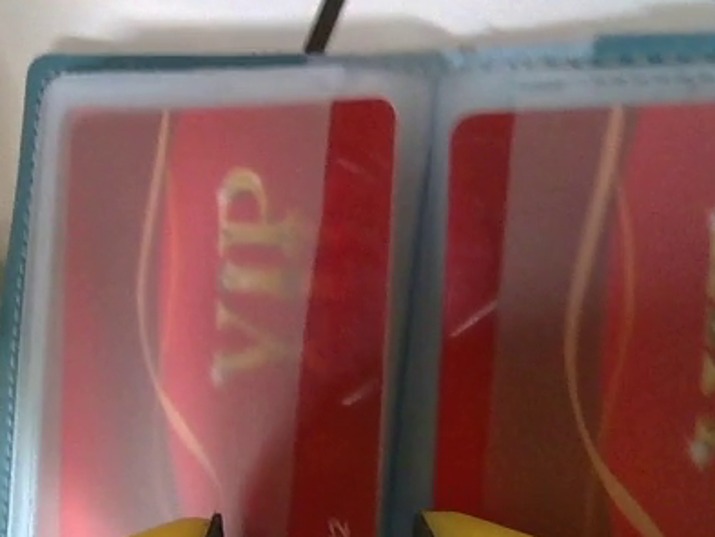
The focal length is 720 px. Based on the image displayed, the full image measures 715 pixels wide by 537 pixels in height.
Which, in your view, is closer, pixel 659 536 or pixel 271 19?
pixel 659 536

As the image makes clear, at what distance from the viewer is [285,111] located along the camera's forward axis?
0.096 metres

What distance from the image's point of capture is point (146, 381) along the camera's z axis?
0.105 m

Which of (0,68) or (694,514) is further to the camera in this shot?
(0,68)

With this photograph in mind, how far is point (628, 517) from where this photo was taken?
0.082 meters

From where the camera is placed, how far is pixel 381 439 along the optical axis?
3.60 inches

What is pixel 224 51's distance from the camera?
0.117m

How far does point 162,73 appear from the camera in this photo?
0.110m

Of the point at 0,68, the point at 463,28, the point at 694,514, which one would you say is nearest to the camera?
the point at 694,514

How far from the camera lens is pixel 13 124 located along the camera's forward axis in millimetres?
139

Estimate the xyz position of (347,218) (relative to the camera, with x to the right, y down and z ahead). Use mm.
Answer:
(-1, -6, 93)

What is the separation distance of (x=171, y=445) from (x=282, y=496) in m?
0.019

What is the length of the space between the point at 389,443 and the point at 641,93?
5.2cm

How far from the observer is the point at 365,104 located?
0.092 metres

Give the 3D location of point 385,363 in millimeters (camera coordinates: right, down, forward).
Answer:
(3, 12, 91)

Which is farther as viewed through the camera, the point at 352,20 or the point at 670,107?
the point at 352,20

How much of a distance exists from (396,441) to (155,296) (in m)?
0.041

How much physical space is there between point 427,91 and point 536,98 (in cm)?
1.4

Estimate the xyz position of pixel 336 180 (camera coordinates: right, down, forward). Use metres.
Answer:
(-0.003, -0.011, 0.093)

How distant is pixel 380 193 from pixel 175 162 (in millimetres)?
32

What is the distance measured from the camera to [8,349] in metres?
0.131

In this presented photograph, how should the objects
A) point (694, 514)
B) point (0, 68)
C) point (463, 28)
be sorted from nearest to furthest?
point (694, 514) → point (463, 28) → point (0, 68)

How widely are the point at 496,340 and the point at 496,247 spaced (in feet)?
0.036
